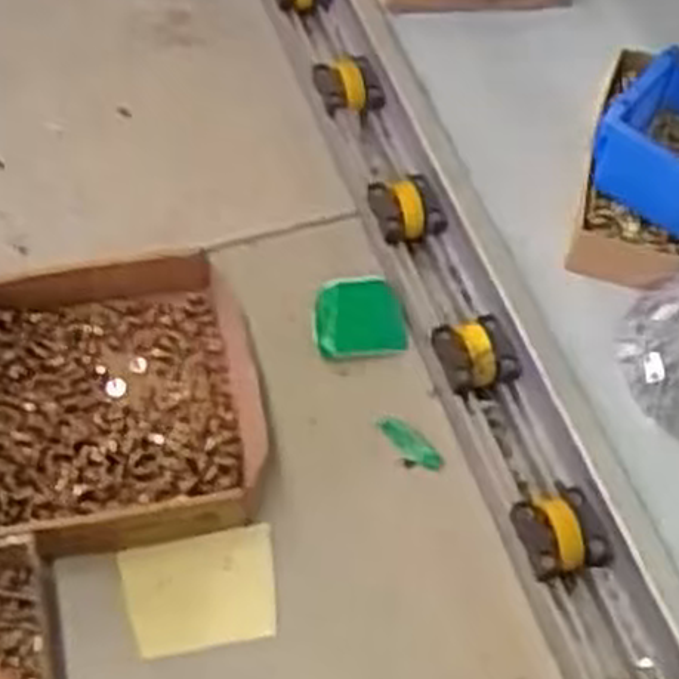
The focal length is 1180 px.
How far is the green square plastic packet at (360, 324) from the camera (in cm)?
94.2
